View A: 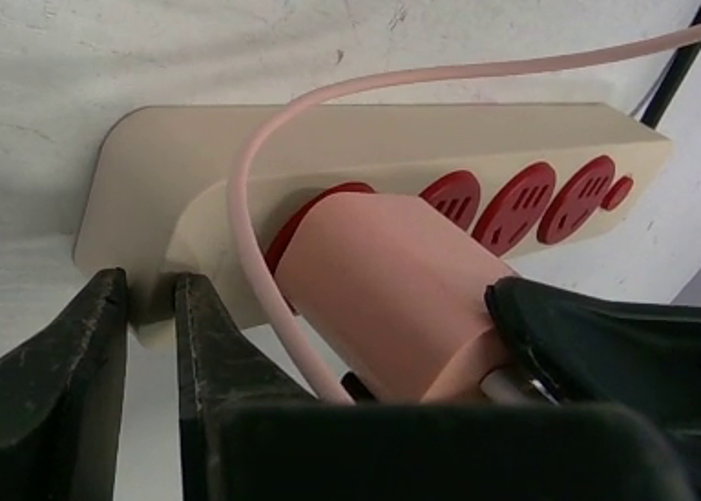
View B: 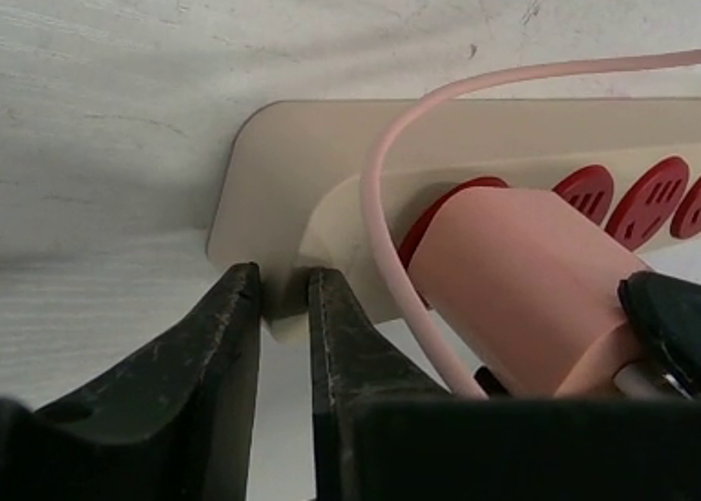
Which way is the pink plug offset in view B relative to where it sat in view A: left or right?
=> right
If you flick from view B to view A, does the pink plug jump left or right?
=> left
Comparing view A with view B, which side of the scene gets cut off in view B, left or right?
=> right
